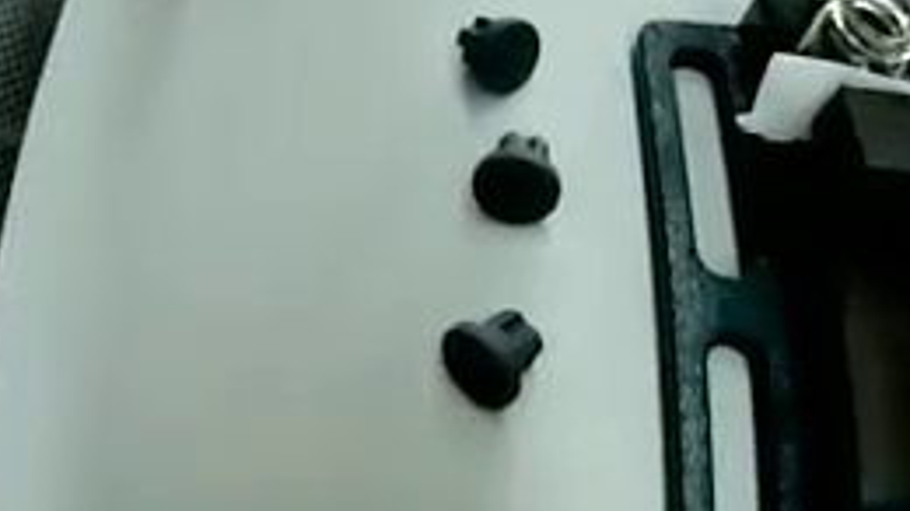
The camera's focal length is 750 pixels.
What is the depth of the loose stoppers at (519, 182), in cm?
15.3
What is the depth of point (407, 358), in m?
0.154
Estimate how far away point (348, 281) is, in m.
0.159
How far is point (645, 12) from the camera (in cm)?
18.3
